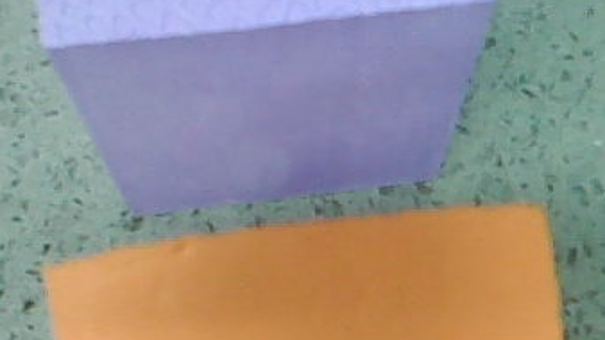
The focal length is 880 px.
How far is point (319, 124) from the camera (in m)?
0.140
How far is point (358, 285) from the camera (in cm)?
9.7
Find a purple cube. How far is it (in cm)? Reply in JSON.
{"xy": [251, 42], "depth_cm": 11.6}
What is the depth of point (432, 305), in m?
0.097
